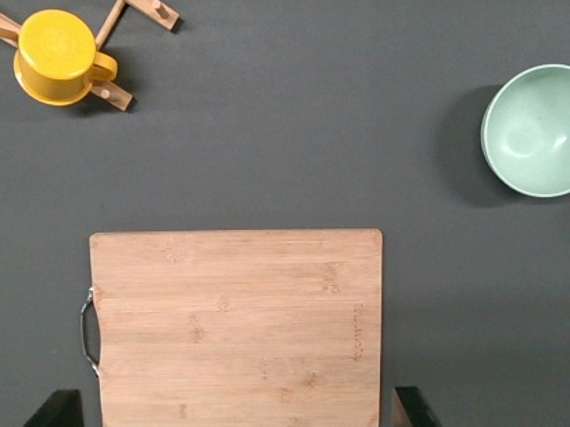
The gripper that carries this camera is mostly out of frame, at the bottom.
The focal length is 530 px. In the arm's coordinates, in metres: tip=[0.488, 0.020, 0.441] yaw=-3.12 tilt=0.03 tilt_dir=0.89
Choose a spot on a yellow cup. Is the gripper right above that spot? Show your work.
Yellow cup: pixel (58, 59)
Spot straight below the gripper: (272, 234)
Gap right in the picture ≈ -0.191 m
Gap up in the picture ≈ 0.178 m
Picture right, in the arm's axes = (cos(yaw), sin(yaw)) = (cos(-3.12), sin(-3.12)) = (-1.000, -0.022)
Picture up, in the arm's axes = (-sin(yaw), cos(yaw)) = (0.022, -1.000)
Move = gap right · picture right + gap up · picture up = -0.191 · (-1.000, -0.022) + 0.178 · (0.022, -1.000) = (0.195, -0.174) m
Goal = tip + move = (0.488, 0.020) + (0.195, -0.174) = (0.683, -0.154) m
Distance to move = √(0.195² + (-0.174)²) = 0.261 m
Lined up (within 0.02 m)? 0.261 ≥ 0.02, so no
